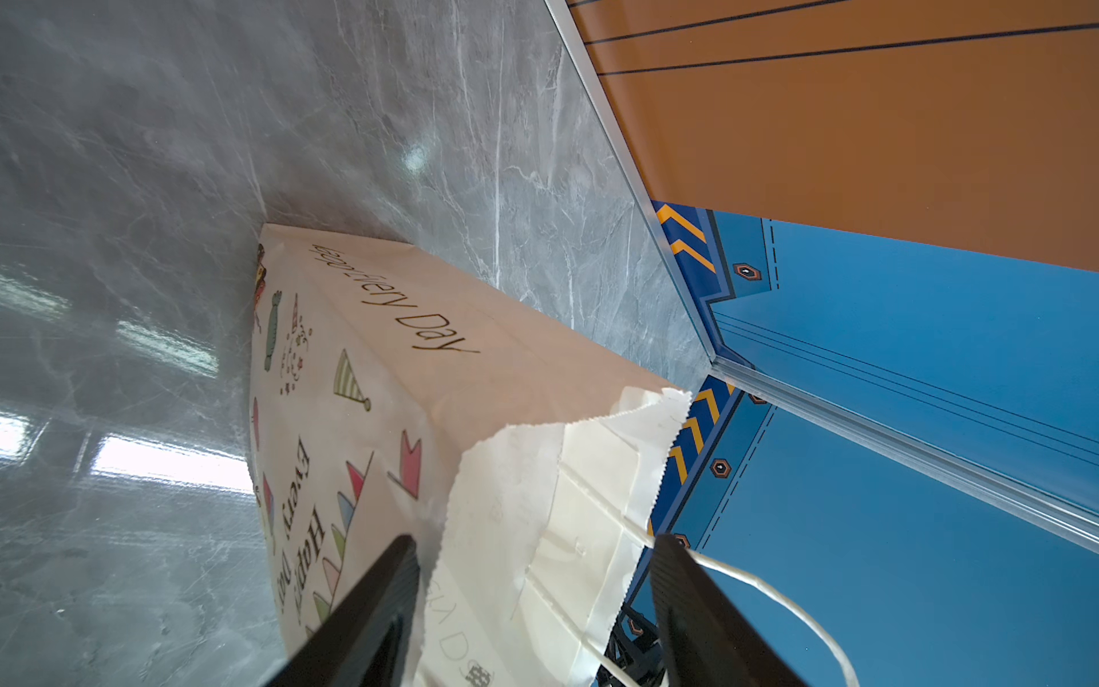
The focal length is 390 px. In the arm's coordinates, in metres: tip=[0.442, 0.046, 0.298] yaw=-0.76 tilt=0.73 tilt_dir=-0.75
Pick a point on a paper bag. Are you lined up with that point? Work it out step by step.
Paper bag: at (410, 373)
Where the gripper would land if lowered straight down: (280, 275)
Gap right in the image: about -0.001 m
Gap up in the image: about 0.023 m (as if seen from straight overhead; perspective puts the point's pixel below the landing spot)
Image right, in the arm's axes = (cos(yaw), sin(yaw)) = (cos(-0.76), sin(-0.76)) = (0.725, -0.689)
Image up, in the arm's axes = (-sin(yaw), cos(yaw)) = (0.689, 0.725)
Move = gap right * image right + gap up * image up = -0.001 * (0.725, -0.689) + 0.023 * (0.689, 0.725) = (0.015, 0.017) m
Goal = tip + move = (0.442, 0.046) + (0.015, 0.017) = (0.457, 0.063) m
Distance to move = sqrt(0.015^2 + 0.017^2) = 0.023 m
Lined up (within 0.02 m)? 0.023 >= 0.02, so no
